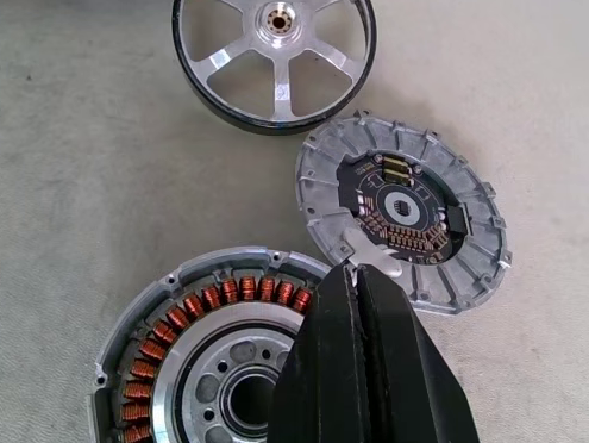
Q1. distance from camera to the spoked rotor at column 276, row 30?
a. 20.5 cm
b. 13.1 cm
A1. a

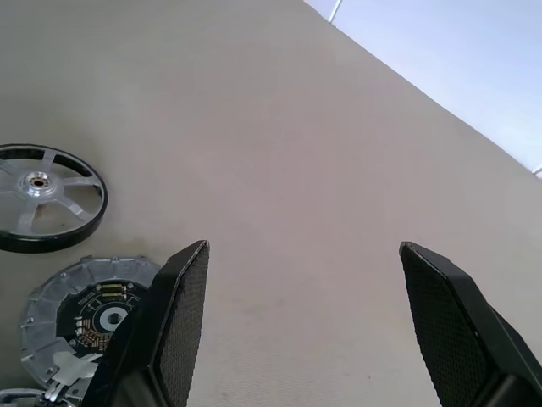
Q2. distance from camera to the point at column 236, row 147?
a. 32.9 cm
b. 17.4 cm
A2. a

